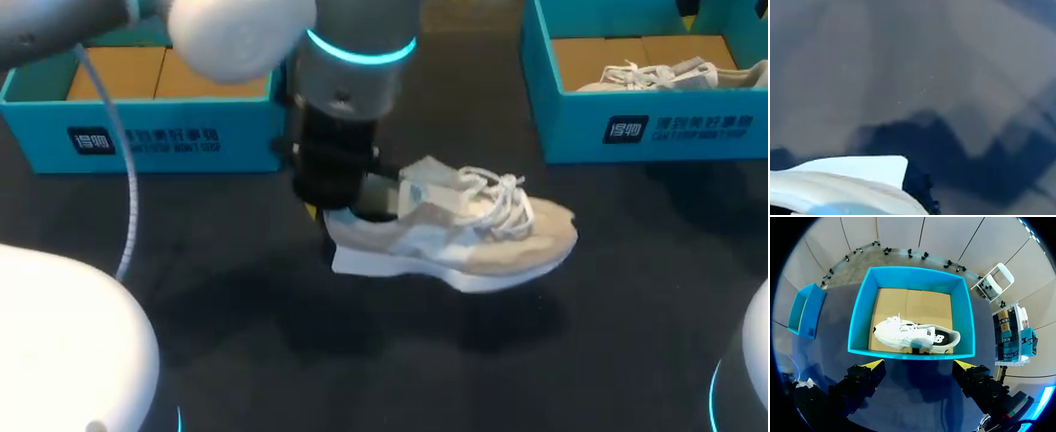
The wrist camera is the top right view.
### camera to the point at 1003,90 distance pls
11.6 inches.

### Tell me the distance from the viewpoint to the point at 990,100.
11.4 inches.

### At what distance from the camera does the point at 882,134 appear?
10.7 inches.

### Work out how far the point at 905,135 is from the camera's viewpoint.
10.7 inches.

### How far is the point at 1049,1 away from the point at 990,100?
10.5 inches.

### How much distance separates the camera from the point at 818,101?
10.9 inches.

